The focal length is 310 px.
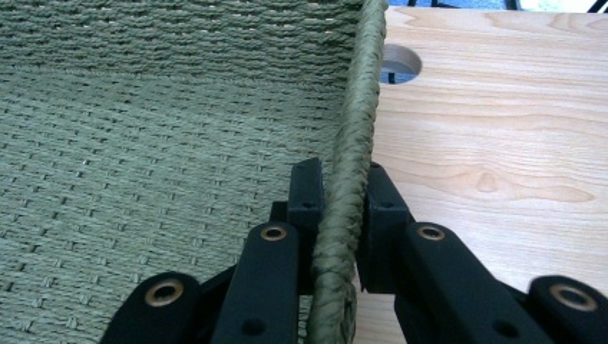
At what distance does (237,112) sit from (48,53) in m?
0.173

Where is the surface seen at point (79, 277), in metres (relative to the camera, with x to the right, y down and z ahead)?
(-0.122, 0.058, 0.169)

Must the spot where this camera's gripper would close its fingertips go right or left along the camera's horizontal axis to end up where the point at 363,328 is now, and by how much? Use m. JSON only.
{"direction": "right", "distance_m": 0.020}

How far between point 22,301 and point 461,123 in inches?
10.94

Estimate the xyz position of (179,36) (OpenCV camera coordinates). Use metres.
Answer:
(-0.089, -0.097, 0.223)

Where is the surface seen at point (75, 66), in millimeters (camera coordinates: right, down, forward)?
(-192, -88, 260)

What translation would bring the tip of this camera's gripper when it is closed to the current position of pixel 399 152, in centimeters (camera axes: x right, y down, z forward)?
(5.4, -1.9, 9.2)

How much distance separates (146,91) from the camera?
0.797ft

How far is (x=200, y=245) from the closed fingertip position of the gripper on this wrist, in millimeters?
97

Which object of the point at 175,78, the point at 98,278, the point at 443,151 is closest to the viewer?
the point at 98,278

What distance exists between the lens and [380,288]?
0.265 ft

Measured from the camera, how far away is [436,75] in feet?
0.782

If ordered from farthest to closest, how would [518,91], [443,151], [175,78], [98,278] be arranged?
[175,78] > [518,91] > [443,151] > [98,278]

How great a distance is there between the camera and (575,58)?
0.237 meters

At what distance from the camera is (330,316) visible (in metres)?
0.066

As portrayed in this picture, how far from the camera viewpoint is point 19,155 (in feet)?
0.693

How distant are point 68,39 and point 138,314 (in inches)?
10.85

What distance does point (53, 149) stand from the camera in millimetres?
215

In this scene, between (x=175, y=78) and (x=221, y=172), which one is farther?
(x=175, y=78)

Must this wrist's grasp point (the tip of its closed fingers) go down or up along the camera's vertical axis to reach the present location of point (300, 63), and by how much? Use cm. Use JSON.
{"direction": "up", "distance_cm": 8.4}

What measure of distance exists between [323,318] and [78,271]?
0.168 m

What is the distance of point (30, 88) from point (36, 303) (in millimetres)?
181

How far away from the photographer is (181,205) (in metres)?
0.189

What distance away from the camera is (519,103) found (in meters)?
0.217

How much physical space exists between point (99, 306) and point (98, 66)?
0.195 metres

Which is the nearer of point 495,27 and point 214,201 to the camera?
point 214,201

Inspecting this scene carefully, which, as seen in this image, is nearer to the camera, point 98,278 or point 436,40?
point 98,278
